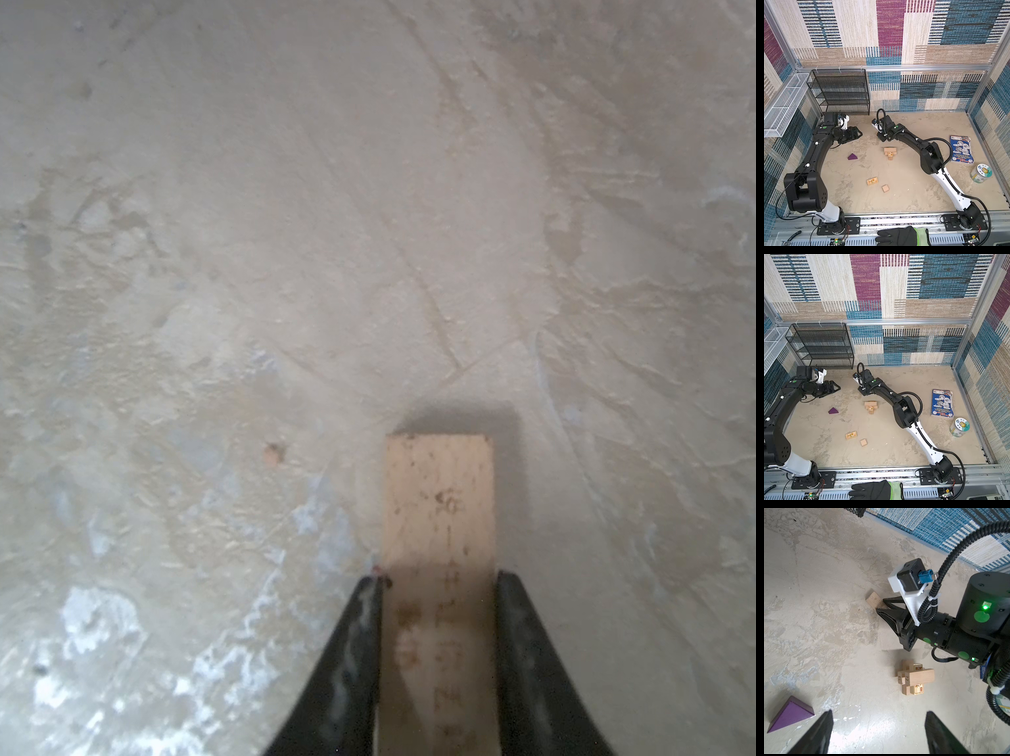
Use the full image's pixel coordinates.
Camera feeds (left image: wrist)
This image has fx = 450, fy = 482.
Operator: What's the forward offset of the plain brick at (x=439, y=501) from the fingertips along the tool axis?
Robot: 0.013 m
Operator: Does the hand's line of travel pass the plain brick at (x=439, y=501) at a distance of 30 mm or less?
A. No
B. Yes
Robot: B.
